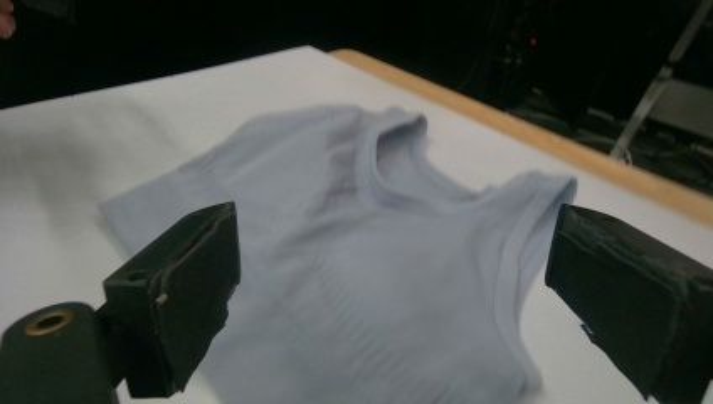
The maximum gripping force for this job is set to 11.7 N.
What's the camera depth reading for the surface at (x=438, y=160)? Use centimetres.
40.0 cm.

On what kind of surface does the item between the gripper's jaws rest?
A white tabletop.

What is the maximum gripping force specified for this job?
The maximum gripping force is specified as 11.7 N.

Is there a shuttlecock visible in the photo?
No, there is not.

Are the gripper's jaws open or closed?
The gripper's jaws are open, with a wide gap between them.

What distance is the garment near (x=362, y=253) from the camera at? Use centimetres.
26.1 cm.

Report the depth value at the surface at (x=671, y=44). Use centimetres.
132.4 cm.

